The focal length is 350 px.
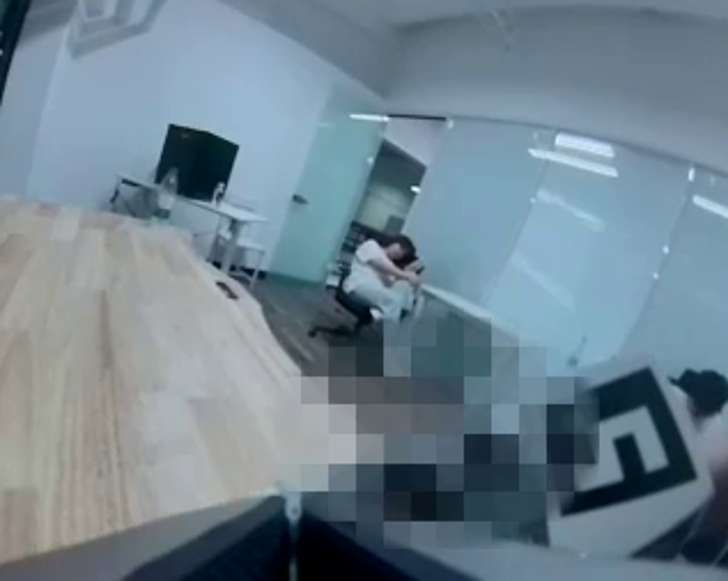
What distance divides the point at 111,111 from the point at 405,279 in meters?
2.914

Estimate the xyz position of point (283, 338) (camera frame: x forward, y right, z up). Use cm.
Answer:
(274.4, -64.7, -39.0)

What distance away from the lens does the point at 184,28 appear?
252.4cm

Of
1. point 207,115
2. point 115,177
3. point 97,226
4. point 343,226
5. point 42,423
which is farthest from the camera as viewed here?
point 343,226

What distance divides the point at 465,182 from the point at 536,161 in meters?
0.721

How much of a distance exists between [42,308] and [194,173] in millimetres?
2272

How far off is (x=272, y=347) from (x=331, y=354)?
2270 mm

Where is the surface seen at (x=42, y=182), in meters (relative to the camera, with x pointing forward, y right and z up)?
(2.134, -2.663, 1.030)

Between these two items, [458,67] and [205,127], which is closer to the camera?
[205,127]

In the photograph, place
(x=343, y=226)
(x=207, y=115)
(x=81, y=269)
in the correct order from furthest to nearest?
(x=343, y=226)
(x=207, y=115)
(x=81, y=269)

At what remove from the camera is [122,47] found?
7.327 feet

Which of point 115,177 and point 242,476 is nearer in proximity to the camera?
point 242,476

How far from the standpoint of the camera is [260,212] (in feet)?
12.303

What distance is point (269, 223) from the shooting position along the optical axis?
387.7cm

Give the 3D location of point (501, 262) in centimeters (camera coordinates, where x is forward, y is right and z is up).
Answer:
(317.3, 125.1, 25.9)

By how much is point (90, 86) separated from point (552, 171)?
401.9 cm

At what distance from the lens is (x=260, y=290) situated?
12.058 ft

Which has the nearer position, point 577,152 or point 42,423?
point 42,423

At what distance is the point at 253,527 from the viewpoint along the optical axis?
7.8cm

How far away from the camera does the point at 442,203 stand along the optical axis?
368.6 centimetres

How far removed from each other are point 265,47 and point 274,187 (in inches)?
58.48

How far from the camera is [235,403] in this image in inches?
15.47

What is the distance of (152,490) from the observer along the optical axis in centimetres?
22.1
